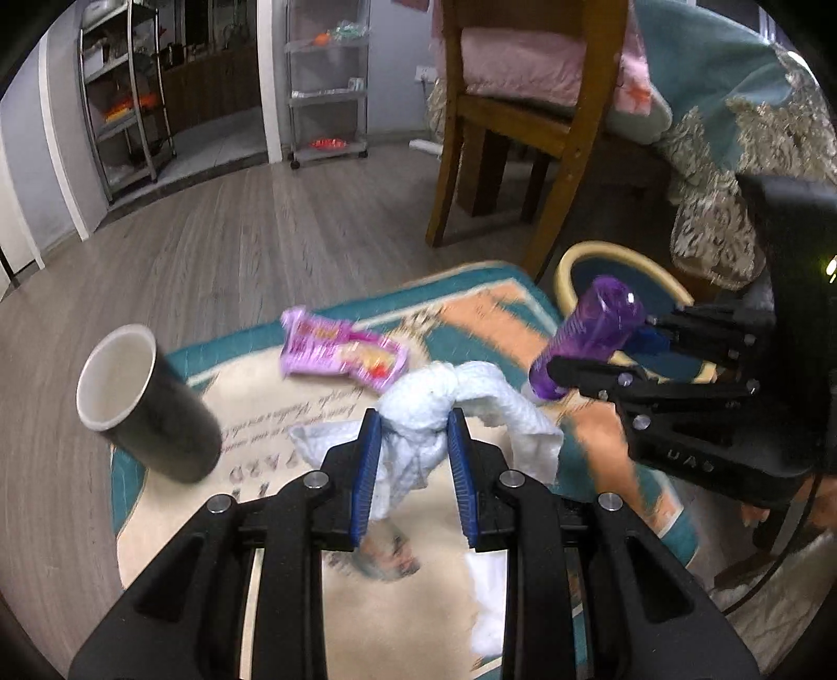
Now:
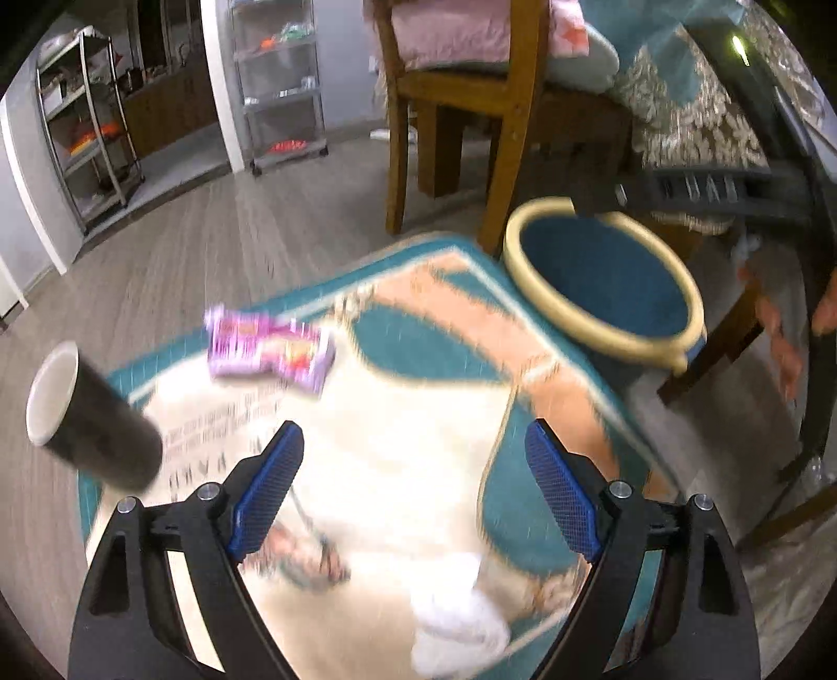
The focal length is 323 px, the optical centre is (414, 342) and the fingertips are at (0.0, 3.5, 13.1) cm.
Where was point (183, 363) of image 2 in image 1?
[250, 356]
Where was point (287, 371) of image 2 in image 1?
[366, 377]
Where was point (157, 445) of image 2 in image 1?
[216, 437]
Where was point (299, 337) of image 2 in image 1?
[378, 346]
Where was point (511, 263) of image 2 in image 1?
[562, 298]
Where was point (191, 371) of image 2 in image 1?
[258, 366]
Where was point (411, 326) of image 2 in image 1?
[475, 347]
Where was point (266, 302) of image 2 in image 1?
[334, 306]
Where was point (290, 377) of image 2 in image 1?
[368, 384]
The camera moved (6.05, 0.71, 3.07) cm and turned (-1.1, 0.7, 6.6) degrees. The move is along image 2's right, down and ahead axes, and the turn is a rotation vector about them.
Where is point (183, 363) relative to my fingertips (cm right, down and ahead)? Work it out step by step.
Match in image 1: (250, 356)
Lens distortion: too large to triangulate
Estimated depth ≈ 25.2 cm
Right of the camera ≈ -22.2 cm
Down from the camera ≈ 2.0 cm
From the fingertips = (right, down, depth) - fingertips = (-22.2, 2.0, 25.2) - (0.0, 3.5, 13.1) = (-22.2, -1.5, 12.1) cm
Would closing now pinch that exact spot? no
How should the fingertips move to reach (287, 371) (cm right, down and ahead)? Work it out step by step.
Match in image 1: (366, 377)
Lens distortion: too large to triangulate
Estimated depth ≈ 24.1 cm
Right of the camera ≈ -10.1 cm
Down from the camera ≈ 2.3 cm
From the fingertips = (right, down, depth) - fingertips = (-10.1, 2.3, 24.1) - (0.0, 3.5, 13.1) = (-10.1, -1.2, 11.0) cm
Would closing now pinch that exact spot? no
